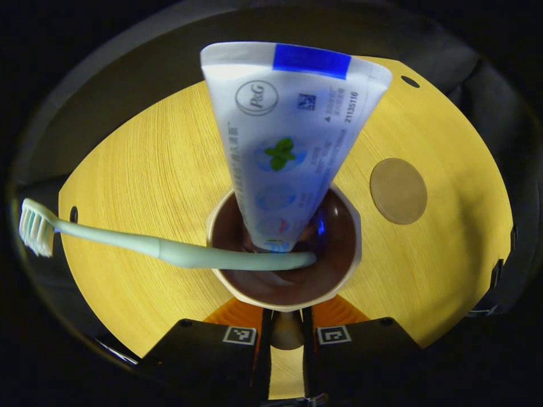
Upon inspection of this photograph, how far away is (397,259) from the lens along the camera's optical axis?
0.867ft

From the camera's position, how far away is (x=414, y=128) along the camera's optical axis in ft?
1.023

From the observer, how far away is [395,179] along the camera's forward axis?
289 mm

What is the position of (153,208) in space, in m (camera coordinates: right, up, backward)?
(-0.234, -0.009, -0.302)

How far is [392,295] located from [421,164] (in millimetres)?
327

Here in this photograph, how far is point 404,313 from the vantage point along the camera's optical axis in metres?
0.234

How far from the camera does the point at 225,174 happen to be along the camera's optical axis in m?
0.297

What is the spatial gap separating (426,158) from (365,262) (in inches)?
12.29

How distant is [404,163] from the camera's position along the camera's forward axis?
0.294 meters

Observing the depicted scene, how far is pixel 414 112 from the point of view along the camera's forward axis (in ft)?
1.055

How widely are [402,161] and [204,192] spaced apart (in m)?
0.393

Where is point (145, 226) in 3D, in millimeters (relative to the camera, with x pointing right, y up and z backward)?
(-252, -49, -295)

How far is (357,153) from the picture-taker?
1.004 feet

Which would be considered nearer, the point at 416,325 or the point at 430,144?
the point at 416,325

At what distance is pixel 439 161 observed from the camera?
11.45 inches

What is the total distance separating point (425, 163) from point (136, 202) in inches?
25.17

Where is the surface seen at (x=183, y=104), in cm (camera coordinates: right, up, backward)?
(-21.2, 26.4, -32.9)

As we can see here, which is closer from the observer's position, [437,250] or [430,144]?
[437,250]

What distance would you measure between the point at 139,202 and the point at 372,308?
0.516m

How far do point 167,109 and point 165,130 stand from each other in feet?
0.265
